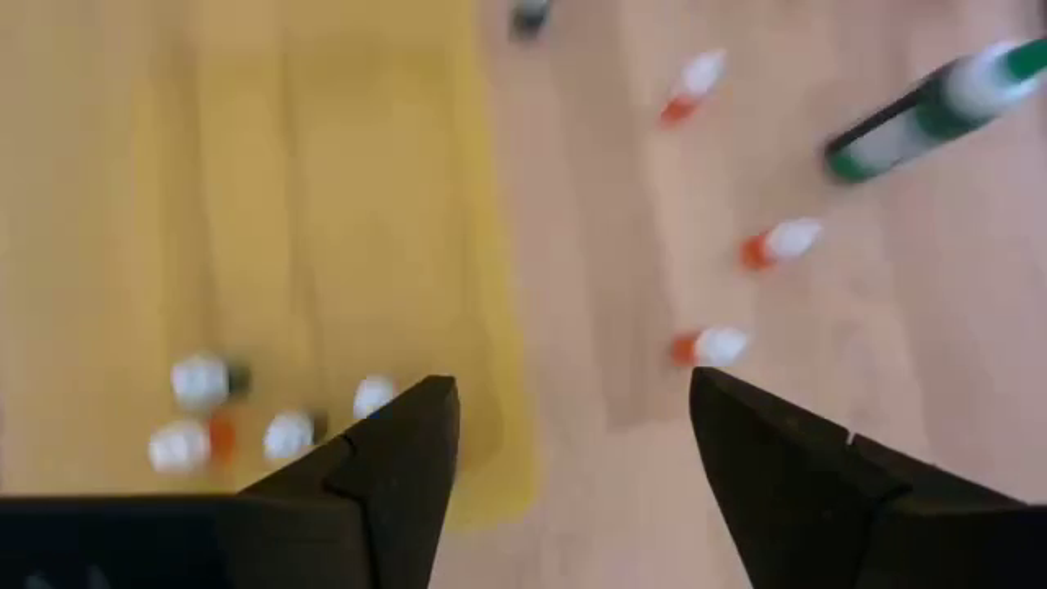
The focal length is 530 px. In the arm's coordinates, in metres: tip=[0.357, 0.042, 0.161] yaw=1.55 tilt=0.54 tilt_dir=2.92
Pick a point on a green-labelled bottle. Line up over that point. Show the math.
Green-labelled bottle: at (979, 84)
Going straight down, the gripper lands at: (511, 386)
Error right in the image ≈ 0.197 m
Error up in the image ≈ 0.129 m
Image right, in the arm's axes = (cos(yaw), sin(yaw)) = (cos(1.55), sin(1.55)) = (0.021, 1.000)
Image up, in the arm's axes = (-sin(yaw), cos(yaw)) = (-1.000, 0.021)
Move = error right × image right + error up × image up = 0.197 × (0.021, 1.000) + 0.129 × (-1.000, 0.021) = (-0.125, 0.200) m
Target = tip + move = (0.357, 0.042) + (-0.125, 0.200) = (0.232, 0.242) m
Length of the move = √((-0.125)² + 0.200²) = 0.236 m
Already lined up (within 0.02 m)? 0.236 ≥ 0.02, so no
